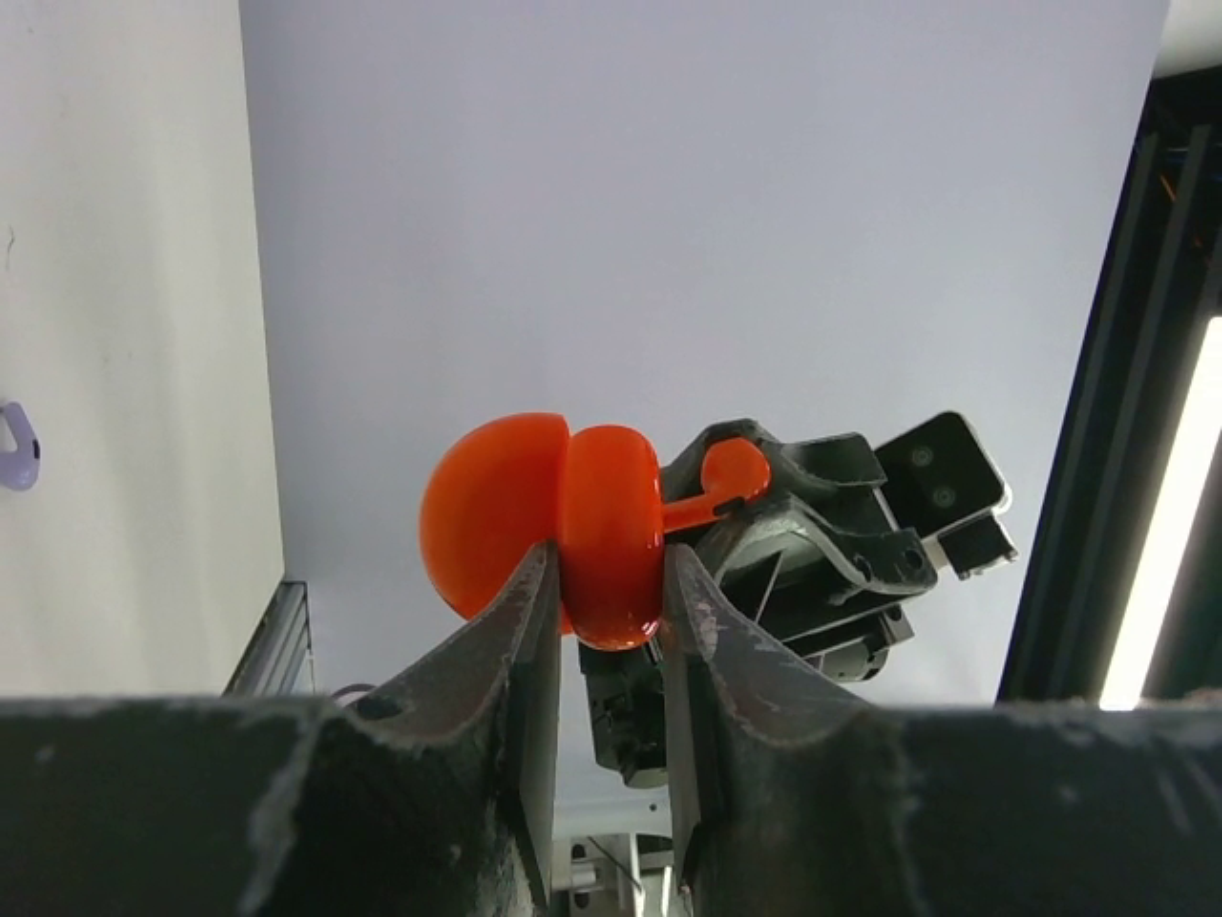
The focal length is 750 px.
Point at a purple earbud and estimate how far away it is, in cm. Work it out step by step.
Location: (20, 467)
Edges: (20, 405), (20, 490)
Size in the image = 490 - 405 = 85 px
Actual size ~ 3.2 cm
Distance from the camera = focal length * actual size / size in the image = 750 * 3.2 / 85 = 28.2 cm
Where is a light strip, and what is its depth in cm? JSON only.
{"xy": [1165, 539], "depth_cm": 198.5}
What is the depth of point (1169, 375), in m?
2.073
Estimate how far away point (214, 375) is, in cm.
50.8
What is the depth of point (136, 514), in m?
0.384
